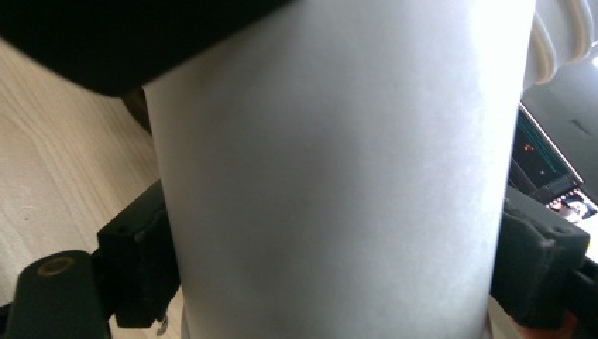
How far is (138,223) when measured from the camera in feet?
0.21

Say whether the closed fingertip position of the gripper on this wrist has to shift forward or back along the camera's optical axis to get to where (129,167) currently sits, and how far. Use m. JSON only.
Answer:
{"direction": "forward", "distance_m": 0.069}

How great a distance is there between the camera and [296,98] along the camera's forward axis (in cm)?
4.4

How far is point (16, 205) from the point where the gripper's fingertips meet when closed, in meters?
0.13

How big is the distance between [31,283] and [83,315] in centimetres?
1.6

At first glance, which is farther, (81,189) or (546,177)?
(546,177)

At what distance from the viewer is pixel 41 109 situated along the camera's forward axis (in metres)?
0.16

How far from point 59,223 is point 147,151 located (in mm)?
75

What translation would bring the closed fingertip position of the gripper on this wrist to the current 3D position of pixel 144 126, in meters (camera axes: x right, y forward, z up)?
(-0.115, 0.099, 0.036)

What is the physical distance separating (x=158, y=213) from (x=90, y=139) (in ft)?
0.46

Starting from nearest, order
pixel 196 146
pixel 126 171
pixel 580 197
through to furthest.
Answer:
pixel 196 146
pixel 126 171
pixel 580 197

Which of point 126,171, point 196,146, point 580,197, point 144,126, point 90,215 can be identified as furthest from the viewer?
point 580,197

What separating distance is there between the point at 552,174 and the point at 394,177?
211.8 cm

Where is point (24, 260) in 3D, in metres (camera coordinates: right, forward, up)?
(-0.106, 0.118, -0.035)

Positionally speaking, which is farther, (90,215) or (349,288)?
(90,215)

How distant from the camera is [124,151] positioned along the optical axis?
0.19m

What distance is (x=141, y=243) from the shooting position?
62 mm

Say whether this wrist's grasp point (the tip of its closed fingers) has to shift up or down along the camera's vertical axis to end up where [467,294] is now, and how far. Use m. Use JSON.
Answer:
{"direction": "down", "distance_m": 0.018}

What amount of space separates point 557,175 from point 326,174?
7.007 feet

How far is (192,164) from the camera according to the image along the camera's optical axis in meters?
0.05

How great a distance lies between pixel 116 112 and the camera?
0.660 feet

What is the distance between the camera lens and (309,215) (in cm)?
5.0

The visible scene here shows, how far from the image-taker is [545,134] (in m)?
1.65

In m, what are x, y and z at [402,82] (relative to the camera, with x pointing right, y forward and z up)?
(0.015, 0.043, 0.012)

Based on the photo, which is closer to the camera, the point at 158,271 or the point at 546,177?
the point at 158,271

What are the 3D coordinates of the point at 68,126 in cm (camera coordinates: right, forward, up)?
(-12.7, 16.8, 2.4)
